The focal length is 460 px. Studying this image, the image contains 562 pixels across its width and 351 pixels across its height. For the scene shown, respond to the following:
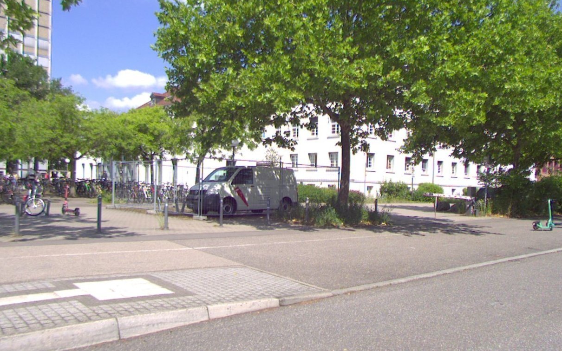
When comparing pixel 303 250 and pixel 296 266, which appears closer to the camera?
pixel 296 266

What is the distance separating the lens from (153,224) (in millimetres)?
12564

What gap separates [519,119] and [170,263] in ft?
80.0

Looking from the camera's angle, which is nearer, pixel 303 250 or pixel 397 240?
pixel 303 250

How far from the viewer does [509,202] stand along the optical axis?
23932 mm

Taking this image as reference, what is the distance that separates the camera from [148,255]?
25.5 feet

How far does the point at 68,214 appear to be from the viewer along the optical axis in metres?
15.8

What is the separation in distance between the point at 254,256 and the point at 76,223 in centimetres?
668

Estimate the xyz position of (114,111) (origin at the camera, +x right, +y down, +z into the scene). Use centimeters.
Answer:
(-1312, -484, 3625)

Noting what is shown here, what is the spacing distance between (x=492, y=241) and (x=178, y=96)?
10.3 metres

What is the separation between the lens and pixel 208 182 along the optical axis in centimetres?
1684

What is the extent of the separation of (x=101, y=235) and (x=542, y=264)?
9.24 meters

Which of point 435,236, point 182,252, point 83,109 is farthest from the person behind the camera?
point 83,109

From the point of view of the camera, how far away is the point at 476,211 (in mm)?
22880

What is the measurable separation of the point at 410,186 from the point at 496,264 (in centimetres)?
3625

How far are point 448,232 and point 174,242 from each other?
9031 mm

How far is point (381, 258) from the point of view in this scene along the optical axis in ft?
29.4

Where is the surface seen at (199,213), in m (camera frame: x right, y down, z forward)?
(-3.16, 1.40, 17.61)

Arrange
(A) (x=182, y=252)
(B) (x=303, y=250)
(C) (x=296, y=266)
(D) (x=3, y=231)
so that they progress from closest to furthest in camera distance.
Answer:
1. (C) (x=296, y=266)
2. (A) (x=182, y=252)
3. (B) (x=303, y=250)
4. (D) (x=3, y=231)

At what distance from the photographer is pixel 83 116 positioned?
88.8ft

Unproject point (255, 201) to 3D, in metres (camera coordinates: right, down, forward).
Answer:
(-0.99, 0.97, 17.51)

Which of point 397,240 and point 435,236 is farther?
point 435,236

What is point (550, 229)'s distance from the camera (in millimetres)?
17307
